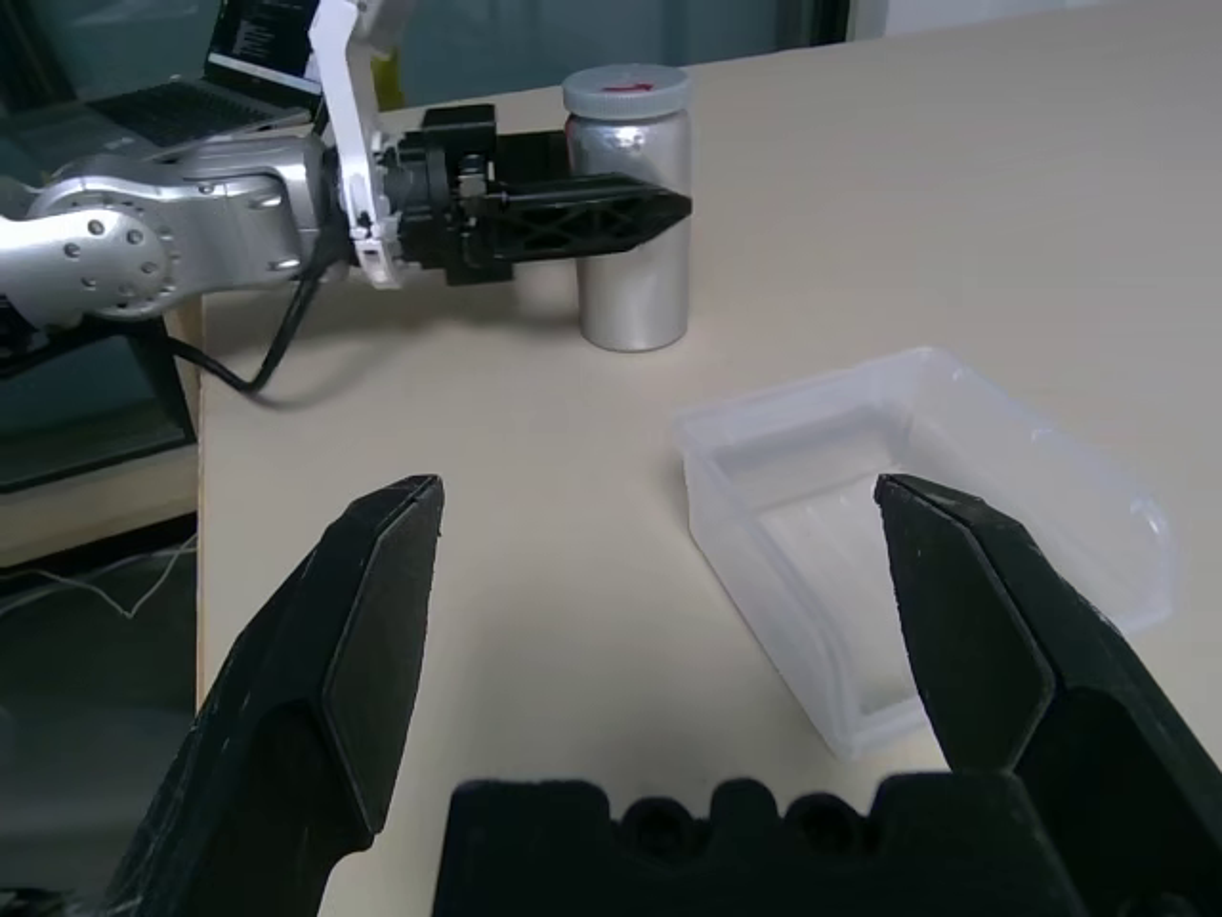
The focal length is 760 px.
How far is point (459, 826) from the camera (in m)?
0.061
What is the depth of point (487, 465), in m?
0.296
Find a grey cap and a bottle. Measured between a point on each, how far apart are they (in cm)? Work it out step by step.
Grey cap: at (621, 90), depth ≈ 29.8 cm
Bottle: at (631, 128), depth ≈ 30.0 cm
Difference in the image plane ≈ 1.5 cm
Depth difference = 30.0 − 29.8 = 0.2 cm
Distance = √(difference in the image plane² + depth difference²) = √(1.5² + 0.2²) = 1.5 cm
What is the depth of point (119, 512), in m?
1.407
